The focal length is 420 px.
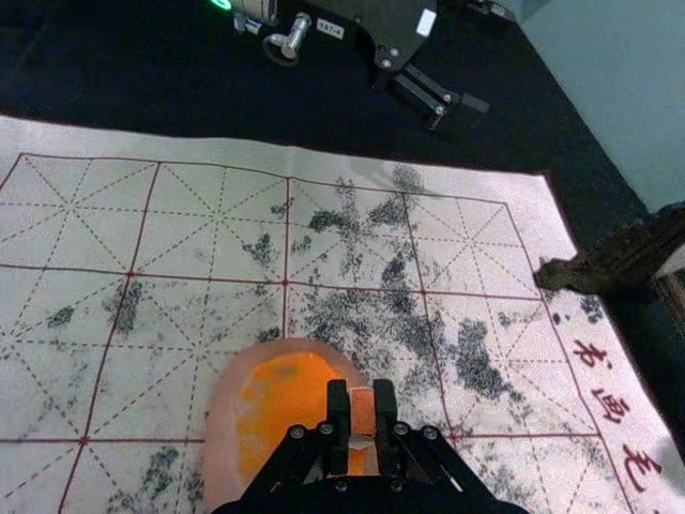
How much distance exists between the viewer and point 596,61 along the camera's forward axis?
1.598ft

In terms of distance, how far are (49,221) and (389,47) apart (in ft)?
0.805

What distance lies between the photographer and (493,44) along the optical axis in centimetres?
57.0

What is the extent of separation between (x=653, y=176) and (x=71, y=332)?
0.503 meters

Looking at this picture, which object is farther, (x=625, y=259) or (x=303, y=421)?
(x=625, y=259)

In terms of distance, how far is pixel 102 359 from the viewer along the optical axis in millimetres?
232

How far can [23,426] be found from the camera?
0.679 feet

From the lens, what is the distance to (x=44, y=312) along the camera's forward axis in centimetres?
24.1

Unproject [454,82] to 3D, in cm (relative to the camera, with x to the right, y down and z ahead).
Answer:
(13.3, -20.3, 48.8)

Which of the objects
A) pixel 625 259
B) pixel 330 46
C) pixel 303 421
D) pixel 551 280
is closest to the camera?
pixel 303 421

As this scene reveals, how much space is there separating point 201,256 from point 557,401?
252 millimetres

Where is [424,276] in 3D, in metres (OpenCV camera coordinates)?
(0.062, 0.014, 0.311)

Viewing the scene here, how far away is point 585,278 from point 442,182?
140mm

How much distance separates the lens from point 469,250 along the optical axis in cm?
33.5

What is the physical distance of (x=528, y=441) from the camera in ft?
0.821

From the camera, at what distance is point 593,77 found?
19.23 inches

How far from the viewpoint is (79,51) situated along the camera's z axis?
389 mm

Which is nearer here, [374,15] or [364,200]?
[374,15]

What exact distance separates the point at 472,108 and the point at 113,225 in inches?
9.61

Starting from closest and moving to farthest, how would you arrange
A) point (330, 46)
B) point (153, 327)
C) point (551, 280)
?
point (153, 327)
point (551, 280)
point (330, 46)

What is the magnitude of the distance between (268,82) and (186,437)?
0.328 meters

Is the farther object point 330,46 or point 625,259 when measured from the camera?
point 330,46

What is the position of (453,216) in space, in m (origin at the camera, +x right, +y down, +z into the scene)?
(0.095, -0.034, 0.354)
